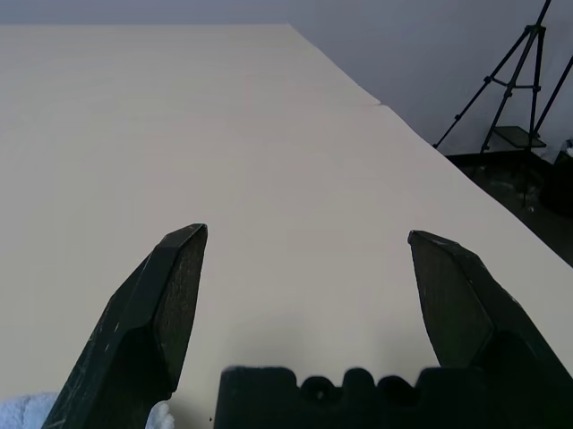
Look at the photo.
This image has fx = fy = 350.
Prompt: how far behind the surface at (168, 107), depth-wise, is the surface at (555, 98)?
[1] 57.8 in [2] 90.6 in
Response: 1

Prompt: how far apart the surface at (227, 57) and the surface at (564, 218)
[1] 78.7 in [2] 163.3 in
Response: 1

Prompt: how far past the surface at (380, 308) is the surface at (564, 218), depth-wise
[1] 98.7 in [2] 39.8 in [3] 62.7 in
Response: 3

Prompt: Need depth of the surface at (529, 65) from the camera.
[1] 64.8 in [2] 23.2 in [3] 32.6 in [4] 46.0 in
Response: 1

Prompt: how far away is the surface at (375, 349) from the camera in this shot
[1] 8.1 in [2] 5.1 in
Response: 1

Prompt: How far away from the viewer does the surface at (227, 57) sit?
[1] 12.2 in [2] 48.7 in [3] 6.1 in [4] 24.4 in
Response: 4

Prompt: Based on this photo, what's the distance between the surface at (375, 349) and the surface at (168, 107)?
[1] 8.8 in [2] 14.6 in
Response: 2

